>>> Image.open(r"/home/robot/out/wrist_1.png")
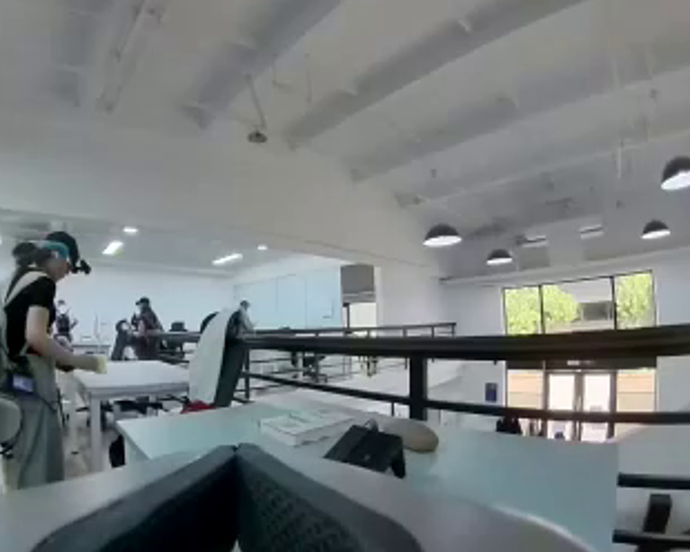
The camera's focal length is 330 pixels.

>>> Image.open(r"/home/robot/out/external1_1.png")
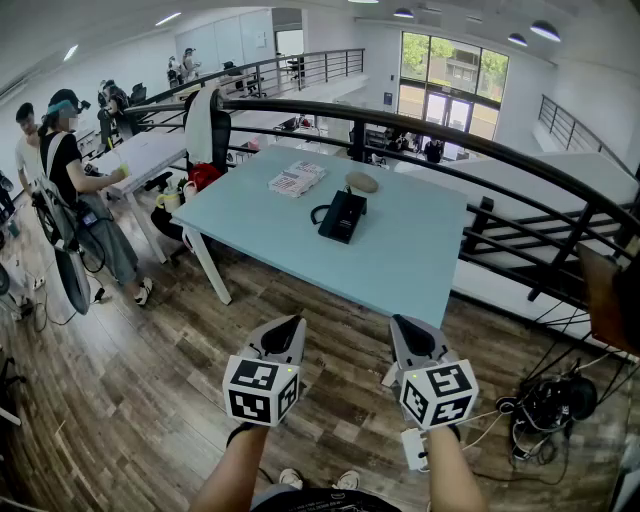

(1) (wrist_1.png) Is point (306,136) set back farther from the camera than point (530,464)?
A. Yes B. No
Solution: A.
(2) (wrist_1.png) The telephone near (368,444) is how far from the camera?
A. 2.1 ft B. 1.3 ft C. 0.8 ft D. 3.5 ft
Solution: A.
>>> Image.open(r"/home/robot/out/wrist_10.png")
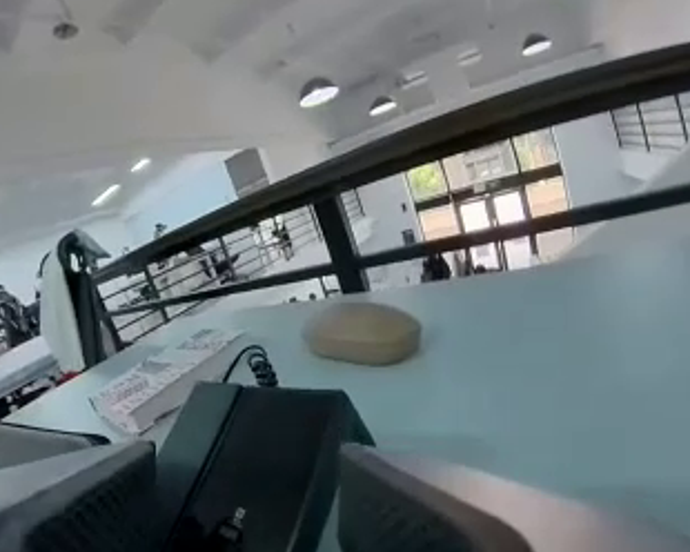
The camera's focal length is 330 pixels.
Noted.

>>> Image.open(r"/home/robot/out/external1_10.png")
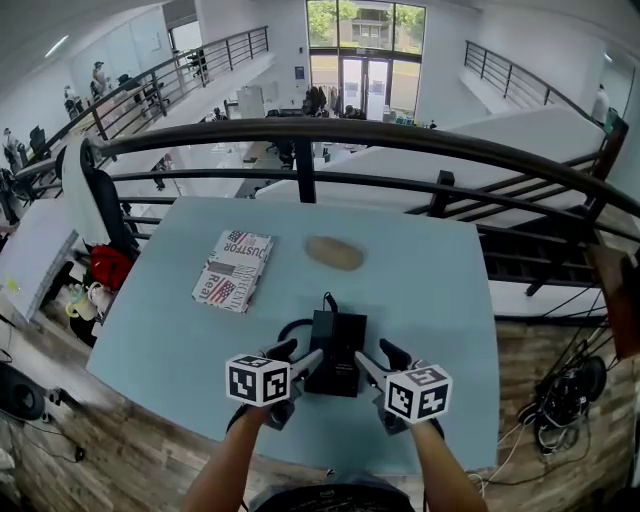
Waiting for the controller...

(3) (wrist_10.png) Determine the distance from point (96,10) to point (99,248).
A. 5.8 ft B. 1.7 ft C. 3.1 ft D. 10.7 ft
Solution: D.
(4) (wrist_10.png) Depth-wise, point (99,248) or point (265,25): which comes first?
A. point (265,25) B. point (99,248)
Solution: B.
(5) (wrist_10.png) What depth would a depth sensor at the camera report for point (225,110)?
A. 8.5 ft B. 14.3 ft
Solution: B.
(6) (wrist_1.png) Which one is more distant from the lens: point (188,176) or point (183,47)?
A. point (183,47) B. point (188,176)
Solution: B.
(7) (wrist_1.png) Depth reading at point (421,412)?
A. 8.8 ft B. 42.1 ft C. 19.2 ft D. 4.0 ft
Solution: D.
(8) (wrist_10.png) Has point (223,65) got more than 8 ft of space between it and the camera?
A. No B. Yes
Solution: B.
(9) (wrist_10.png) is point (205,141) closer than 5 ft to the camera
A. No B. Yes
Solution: A.
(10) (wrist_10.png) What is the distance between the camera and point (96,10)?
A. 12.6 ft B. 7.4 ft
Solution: B.
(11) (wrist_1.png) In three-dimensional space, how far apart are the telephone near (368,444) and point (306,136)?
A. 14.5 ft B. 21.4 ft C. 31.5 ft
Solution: A.
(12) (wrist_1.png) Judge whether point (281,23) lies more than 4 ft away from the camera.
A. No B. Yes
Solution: B.
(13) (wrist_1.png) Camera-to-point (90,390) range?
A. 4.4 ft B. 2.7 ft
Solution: A.
